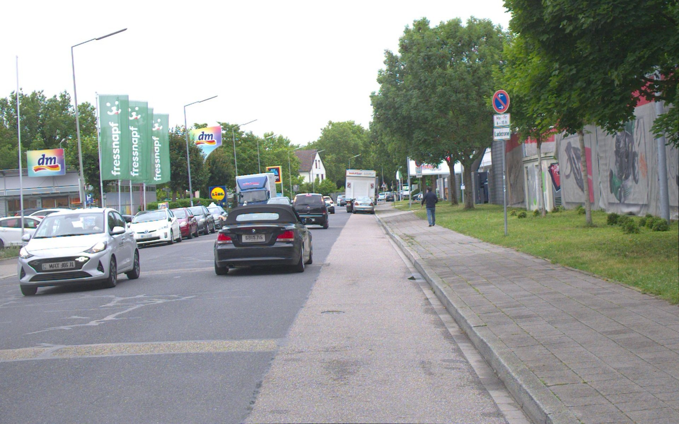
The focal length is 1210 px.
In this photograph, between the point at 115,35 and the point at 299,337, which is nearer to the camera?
the point at 299,337

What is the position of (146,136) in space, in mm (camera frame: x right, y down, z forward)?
(-9522, -3539, 60647)

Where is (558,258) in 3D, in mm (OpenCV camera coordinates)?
(3982, 913, 21766)

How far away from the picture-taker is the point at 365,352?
38.0 ft

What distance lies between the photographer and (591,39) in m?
20.5

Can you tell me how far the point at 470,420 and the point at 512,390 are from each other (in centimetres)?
133

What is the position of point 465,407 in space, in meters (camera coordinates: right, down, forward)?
(0.91, 1.42, 8.63)

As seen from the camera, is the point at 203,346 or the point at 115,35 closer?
the point at 203,346

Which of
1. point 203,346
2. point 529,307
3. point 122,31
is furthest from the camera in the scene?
point 122,31

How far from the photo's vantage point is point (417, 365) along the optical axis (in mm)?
10793

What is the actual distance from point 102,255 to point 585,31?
9283 mm

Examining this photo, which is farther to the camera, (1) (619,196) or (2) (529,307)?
(1) (619,196)

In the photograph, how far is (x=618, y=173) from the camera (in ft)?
137

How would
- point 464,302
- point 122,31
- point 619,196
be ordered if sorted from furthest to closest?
point 122,31 → point 619,196 → point 464,302

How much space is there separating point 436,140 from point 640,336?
170ft

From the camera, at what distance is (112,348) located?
1219 cm

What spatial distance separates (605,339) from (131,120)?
48083mm

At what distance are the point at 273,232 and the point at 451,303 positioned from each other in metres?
6.30

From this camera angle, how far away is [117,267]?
21915 mm

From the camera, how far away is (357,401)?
8.88 metres

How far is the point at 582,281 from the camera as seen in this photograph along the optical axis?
16.8m

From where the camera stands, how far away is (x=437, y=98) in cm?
6514

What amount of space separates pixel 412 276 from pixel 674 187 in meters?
10.8
